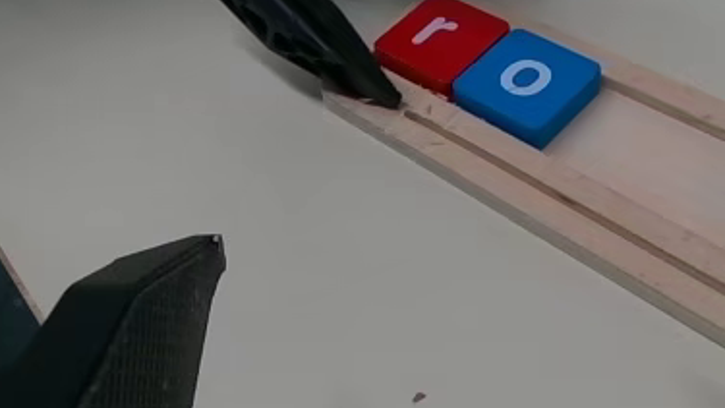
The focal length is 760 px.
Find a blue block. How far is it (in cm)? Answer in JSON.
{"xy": [528, 86], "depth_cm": 21.7}
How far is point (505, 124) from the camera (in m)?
0.21
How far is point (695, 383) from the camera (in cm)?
16.3
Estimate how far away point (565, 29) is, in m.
0.24
